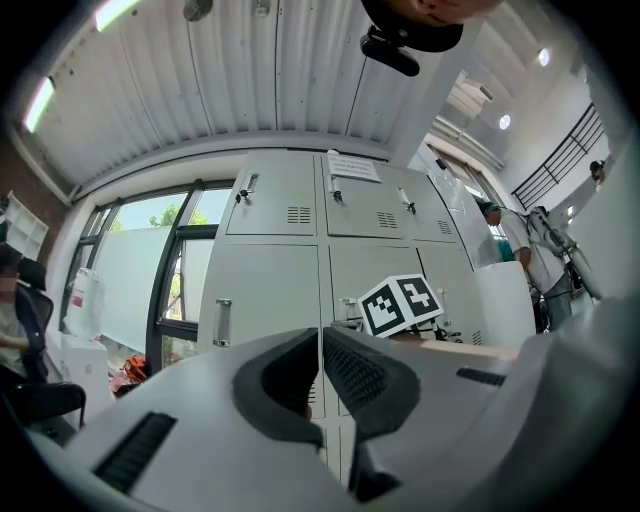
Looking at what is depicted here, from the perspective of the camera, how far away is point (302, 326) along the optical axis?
0.311 meters

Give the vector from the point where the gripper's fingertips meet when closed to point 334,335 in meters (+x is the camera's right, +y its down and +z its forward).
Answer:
(0.002, 0.001, -0.016)

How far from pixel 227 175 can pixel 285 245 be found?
59.21 inches

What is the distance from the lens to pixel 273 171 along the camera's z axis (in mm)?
504

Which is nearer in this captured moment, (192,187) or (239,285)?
(239,285)

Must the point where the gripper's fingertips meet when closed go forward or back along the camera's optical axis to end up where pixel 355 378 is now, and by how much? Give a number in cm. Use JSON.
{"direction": "back", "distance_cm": 4.0}

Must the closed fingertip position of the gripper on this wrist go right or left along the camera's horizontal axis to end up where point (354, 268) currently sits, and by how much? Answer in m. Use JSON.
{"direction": "right", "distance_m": 0.081}

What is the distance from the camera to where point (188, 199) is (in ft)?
3.858

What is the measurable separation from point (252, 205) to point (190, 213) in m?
1.340

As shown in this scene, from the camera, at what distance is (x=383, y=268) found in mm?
392

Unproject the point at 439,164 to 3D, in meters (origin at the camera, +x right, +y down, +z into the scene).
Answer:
(1.704, -1.299, 1.620)

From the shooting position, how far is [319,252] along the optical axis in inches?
15.36

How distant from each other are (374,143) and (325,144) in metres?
0.549

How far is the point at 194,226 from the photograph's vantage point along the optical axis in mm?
1068

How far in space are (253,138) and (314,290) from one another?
1.517 metres

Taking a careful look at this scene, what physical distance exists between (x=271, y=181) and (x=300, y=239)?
0.843 feet

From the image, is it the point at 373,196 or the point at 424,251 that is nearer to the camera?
the point at 424,251

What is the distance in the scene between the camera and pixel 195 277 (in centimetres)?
106.1

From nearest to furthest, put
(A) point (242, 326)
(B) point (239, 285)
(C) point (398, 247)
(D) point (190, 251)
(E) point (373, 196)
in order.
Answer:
1. (A) point (242, 326)
2. (B) point (239, 285)
3. (C) point (398, 247)
4. (E) point (373, 196)
5. (D) point (190, 251)

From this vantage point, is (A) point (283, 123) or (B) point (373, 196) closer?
(B) point (373, 196)

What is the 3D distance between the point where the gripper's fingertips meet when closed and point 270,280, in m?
0.266

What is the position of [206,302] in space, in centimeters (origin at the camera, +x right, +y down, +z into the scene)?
(-26.9, 11.2, 29.9)

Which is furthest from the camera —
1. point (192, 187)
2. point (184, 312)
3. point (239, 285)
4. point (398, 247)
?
point (192, 187)

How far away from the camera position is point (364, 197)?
19.54 inches

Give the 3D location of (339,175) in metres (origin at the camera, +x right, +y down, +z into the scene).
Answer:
(0.073, -0.300, 0.524)

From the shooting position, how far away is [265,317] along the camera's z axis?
30.9cm

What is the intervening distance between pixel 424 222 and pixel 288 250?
0.498 metres
